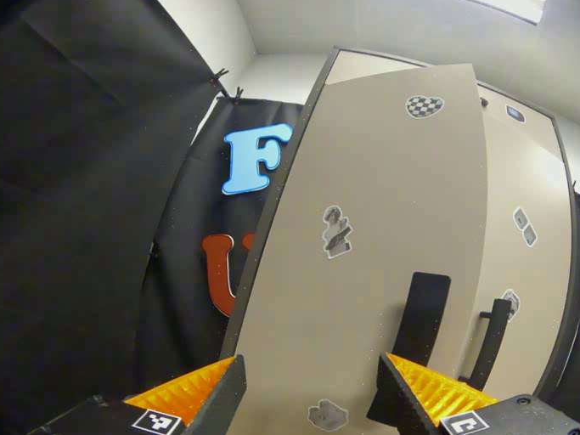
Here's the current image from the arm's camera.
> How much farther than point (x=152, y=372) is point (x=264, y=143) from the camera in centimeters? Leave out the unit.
34
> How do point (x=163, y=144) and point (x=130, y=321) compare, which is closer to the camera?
point (x=130, y=321)
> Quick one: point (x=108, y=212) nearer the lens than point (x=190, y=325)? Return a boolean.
true
